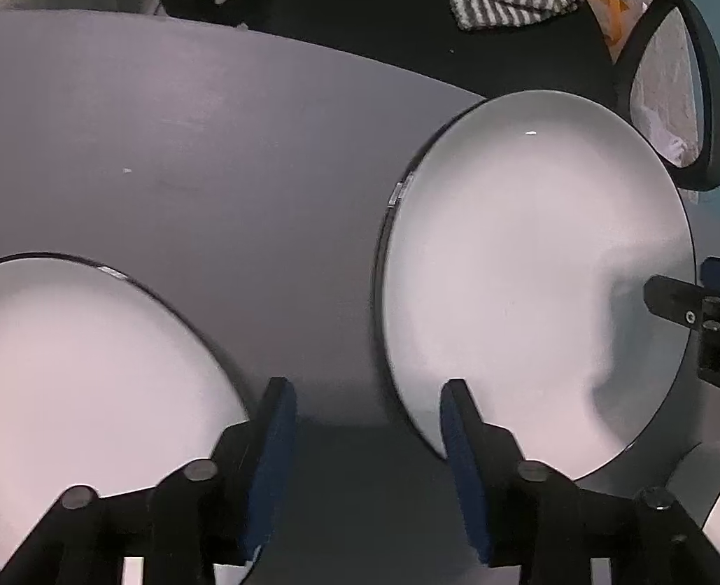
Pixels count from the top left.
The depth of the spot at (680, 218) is 17 cm.
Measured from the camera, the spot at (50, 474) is 16 cm away.
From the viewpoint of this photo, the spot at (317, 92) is 18 cm away.
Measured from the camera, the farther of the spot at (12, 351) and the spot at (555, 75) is the spot at (555, 75).
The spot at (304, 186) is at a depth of 19 cm.
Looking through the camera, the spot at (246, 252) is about 18 cm away.
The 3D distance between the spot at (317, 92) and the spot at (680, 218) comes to 19 cm.
